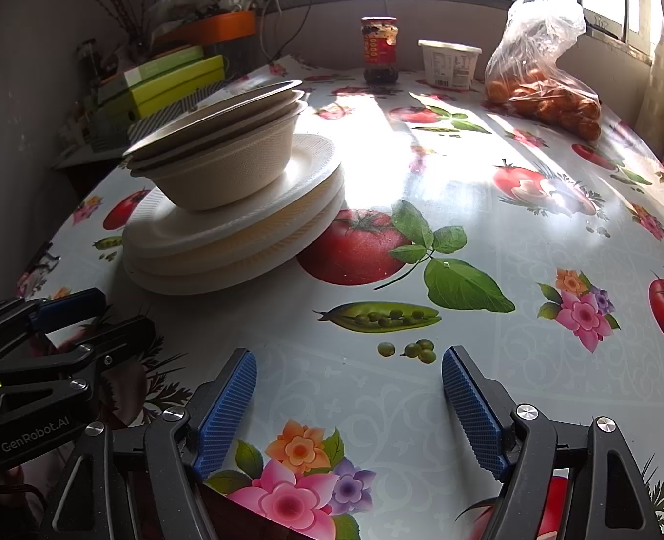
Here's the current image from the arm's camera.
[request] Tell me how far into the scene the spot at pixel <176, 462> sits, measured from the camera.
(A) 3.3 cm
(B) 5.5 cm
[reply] B
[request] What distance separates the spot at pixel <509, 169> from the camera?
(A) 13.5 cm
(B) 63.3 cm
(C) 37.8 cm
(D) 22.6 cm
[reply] D
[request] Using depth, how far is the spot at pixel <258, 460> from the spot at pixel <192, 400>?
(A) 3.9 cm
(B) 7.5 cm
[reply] A
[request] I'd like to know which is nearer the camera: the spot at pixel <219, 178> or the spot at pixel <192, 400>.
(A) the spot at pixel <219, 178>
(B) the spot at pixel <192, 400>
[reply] B
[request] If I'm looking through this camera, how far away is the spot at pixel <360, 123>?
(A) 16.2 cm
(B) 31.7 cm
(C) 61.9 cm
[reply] B
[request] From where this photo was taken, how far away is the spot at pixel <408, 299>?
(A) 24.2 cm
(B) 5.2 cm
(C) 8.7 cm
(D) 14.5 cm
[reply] D
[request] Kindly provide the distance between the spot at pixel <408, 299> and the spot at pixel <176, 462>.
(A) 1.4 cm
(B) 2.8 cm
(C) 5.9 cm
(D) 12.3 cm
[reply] D
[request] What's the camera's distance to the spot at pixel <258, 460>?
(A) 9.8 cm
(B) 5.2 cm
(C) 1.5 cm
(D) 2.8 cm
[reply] A
